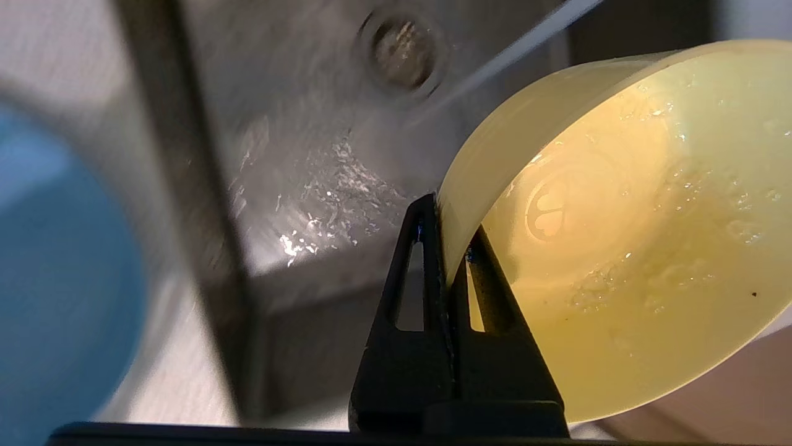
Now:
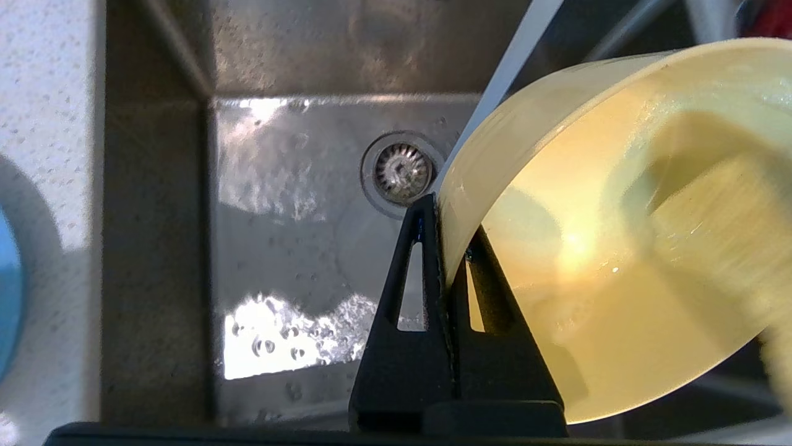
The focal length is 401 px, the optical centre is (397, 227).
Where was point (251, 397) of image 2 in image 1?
[281, 287]
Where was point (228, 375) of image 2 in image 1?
[257, 272]
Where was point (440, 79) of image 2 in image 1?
out of view
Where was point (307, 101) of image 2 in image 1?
out of view
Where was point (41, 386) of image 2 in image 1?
[159, 318]
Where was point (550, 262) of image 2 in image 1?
[619, 191]
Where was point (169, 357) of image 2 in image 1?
[223, 269]
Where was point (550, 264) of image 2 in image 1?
[619, 192]
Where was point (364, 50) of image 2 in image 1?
out of view
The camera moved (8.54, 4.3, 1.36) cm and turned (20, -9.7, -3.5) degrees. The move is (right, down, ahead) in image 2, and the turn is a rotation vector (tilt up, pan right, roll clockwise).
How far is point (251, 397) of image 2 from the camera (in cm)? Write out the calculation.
In image 1: (281, 287)
Lens distortion: small
Corrected for the turn = (281, 287) rotated by (-20, 9.7, 3.5) degrees = (335, 433)
Shift in x = 335 - 251 = 84 px
Pixels from centre = 335 - 397 = -62 px
Depth = (focal length × move right - pixels from centre × move ahead) / shift = (401 × 8.54 - (-62) × 1.36) / 84 = (3424.54 - (-84.32)) / 84 = 3508.86 / 84 = 41.8 cm
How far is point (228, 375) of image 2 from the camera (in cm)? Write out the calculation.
In image 1: (257, 272)
Lens distortion: small
Corrected for the turn = (257, 272) rotated by (-20, 9.7, 3.5) degrees = (313, 413)
Shift in x = 313 - 228 = 85 px
Pixels from centre = 313 - 397 = -84 px
Depth = (focal length × move right - pixels from centre × move ahead) / shift = (401 × 8.54 - (-84) × 1.36) / 85 = (3424.54 - (-114.24)) / 85 = 3538.78 / 85 = 41.6 cm
